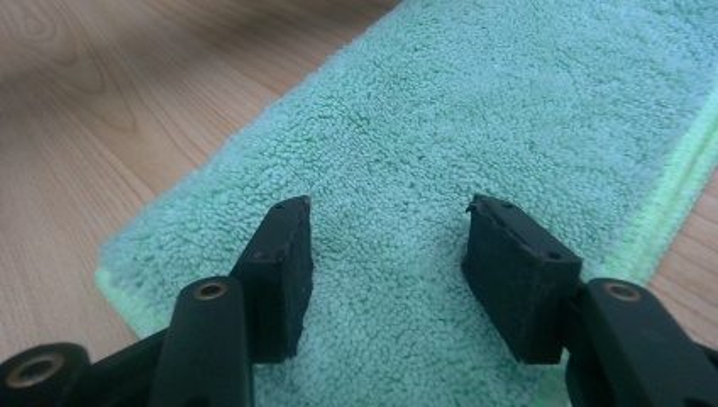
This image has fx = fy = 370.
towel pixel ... (473, 128)
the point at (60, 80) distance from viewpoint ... 19 centimetres
